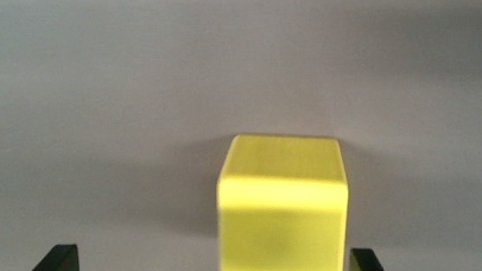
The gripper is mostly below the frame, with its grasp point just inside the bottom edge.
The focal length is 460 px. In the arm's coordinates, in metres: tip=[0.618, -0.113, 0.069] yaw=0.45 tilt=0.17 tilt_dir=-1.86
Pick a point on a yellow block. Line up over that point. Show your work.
Yellow block: pixel (281, 188)
Spot straight below the gripper: (227, 227)
Error right in the image ≈ 0.022 m
Error up in the image ≈ 0.017 m
Image right, in the arm's axes = (cos(yaw), sin(yaw)) = (cos(0.45), sin(0.45)) = (0.900, 0.435)
Image up, in the arm's axes = (-sin(yaw), cos(yaw)) = (-0.435, 0.900)
Move = error right * image right + error up * image up = 0.022 * (0.900, 0.435) + 0.017 * (-0.435, 0.900) = (0.012, 0.025) m
Target = tip + move = (0.618, -0.113) + (0.012, 0.025) = (0.630, -0.088) m
Distance to move = sqrt(0.012^2 + 0.025^2) = 0.028 m
Lined up before the move (within 0.02 m)? 0.028 >= 0.02, so no
